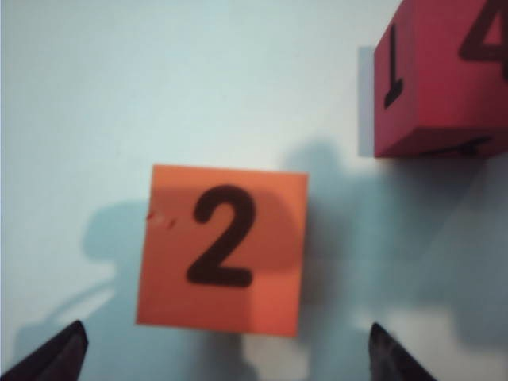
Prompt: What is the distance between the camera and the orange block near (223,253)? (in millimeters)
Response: 112mm

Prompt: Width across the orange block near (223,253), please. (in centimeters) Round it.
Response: 5cm

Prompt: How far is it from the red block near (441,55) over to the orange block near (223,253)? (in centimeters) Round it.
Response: 9cm

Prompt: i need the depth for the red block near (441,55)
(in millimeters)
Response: 116mm

